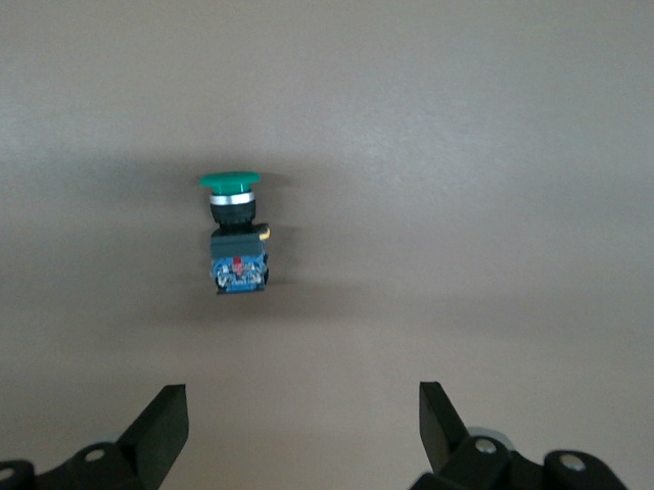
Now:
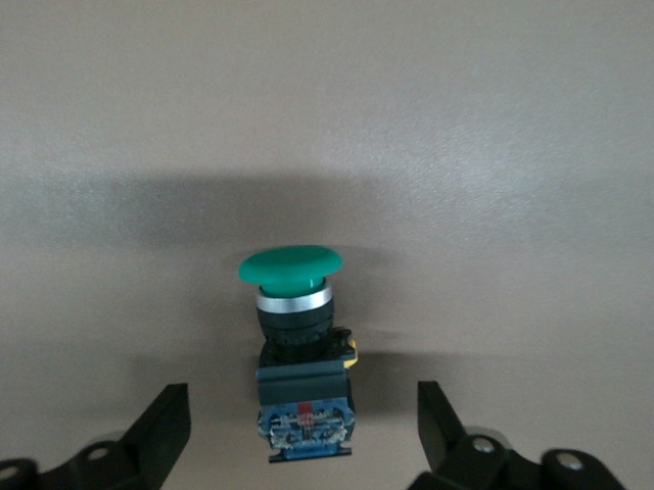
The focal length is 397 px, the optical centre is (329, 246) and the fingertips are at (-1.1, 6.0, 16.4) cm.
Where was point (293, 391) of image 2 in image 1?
[230, 250]
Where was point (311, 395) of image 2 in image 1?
[241, 253]
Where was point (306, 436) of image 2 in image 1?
[237, 278]
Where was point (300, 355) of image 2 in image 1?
[235, 230]
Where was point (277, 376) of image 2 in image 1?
[221, 242]
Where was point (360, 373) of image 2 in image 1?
[273, 253]
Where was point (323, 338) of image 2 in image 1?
[248, 221]
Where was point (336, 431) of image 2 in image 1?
[255, 275]
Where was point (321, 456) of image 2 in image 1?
[246, 291]
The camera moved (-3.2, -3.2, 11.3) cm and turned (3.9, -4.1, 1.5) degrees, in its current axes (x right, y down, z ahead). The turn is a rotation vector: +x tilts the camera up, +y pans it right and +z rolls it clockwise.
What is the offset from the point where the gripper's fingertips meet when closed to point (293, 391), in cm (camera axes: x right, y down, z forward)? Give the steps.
In image 1: (230, 250)
Lens distortion: small
Without the rotation = (230, 250) rotated by (-3.9, 4.1, -1.5) degrees = (260, 279)
Disparity in y = 279 - 391 = -112 px
Pixels from centre = 279 - 246 = 33 px
Depth = (focal length · move down - pixels from centre · move ahead) / disparity = (397 · (-3.2) - 33 · 11.3) / (-112) = (-1270.4 - 372.9) / (-112) = -1643.3 / (-112) = 14.7 cm
Right of the camera = (x - centre x) · depth / focal length = (293 - 329) · 14.7 / 397 = -1.3 cm
Down from the camera = (y - centre y) · depth / focal length = (391 - 246) · 14.7 / 397 = 5.4 cm
From the fingertips = (right, down, depth) - fingertips = (-1.3, 5.4, 14.7) - (-1.1, 6.0, 16.4) = (-0.2, -0.6, -1.7) cm
Is that point where the fingertips would close? yes
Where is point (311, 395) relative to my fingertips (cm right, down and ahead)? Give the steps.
In image 1: (241, 253)
Lens distortion: small
Without the rotation = (241, 253) rotated by (-3.9, 4.1, -1.5) degrees = (271, 282)
Disparity in y = 282 - 395 = -113 px
Pixels from centre = 282 - 246 = 36 px
Depth = (focal length · move down - pixels from centre · move ahead) / disparity = (397 · (-3.2) - 36 · 11.3) / (-113) = (-1270.4 - 406.8) / (-113) = -1677.2 / (-113) = 14.8 cm
Right of the camera = (x - centre x) · depth / focal length = (311 - 329) · 14.8 / 397 = -0.7 cm
Down from the camera = (y - centre y) · depth / focal length = (395 - 246) · 14.8 / 397 = 5.6 cm
From the fingertips = (right, down, depth) - fingertips = (-0.7, 5.6, 14.8) - (-1.1, 6.0, 16.4) = (0.4, -0.4, -1.6) cm
Is that point where the fingertips would close? yes
